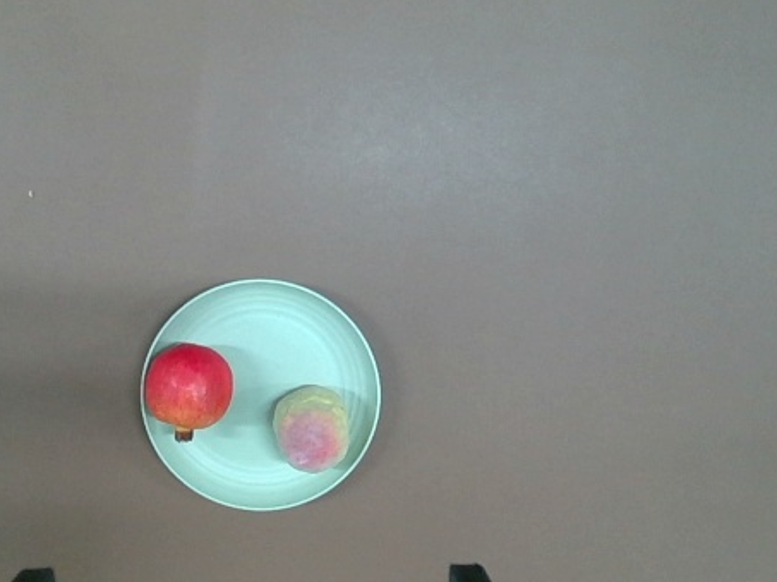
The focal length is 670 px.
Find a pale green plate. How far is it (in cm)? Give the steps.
Position in the image: (283, 339)
Opposite edges: (260, 280), (260, 510)
Apparent span = 510 - 280 = 230 px
Real span ≈ 22.2 cm
Depth = focal length · real span / apparent span = 670 · 22.2 / 230 = 64.7 cm
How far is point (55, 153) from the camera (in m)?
0.599
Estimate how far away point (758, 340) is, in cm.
63.5
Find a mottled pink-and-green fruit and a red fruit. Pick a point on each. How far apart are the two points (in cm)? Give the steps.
Mottled pink-and-green fruit: at (311, 416), depth ≈ 58.7 cm
Red fruit: at (187, 378), depth ≈ 57.3 cm
Gap across the image ≈ 11.2 cm
Depth gap = 58.7 - 57.3 = 1.4 cm
Straight-line distance = √(gap across the image² + depth gap²) = √(11.2² + 1.4²) = 11.3 cm
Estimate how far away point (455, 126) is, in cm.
59.6
